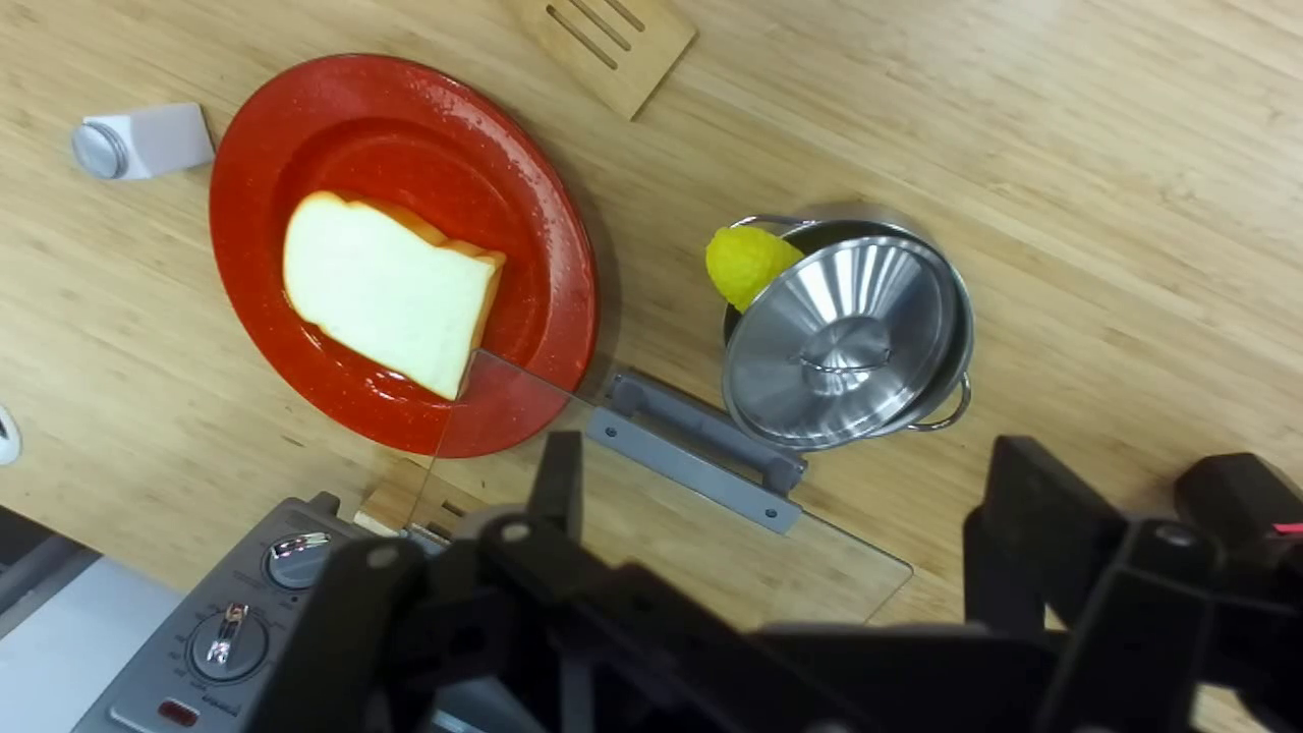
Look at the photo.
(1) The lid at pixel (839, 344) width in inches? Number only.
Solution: 4.9
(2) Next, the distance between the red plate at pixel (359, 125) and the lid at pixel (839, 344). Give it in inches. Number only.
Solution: 12.0
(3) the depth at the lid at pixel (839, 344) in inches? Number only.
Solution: 13.9
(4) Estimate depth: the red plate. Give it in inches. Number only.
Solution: 17.3
